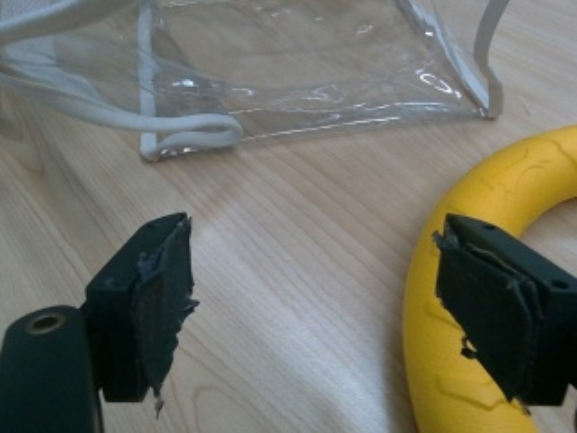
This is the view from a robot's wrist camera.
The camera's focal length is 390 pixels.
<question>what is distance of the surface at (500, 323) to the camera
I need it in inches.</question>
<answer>3.0</answer>
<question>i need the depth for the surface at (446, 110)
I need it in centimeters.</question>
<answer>27.9</answer>
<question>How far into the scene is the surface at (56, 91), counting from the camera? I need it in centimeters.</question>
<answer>15.1</answer>
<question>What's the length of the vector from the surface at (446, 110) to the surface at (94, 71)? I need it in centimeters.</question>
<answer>26.8</answer>
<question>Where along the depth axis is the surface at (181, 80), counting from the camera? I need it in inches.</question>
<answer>11.6</answer>
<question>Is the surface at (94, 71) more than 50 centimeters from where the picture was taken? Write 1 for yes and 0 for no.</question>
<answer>0</answer>
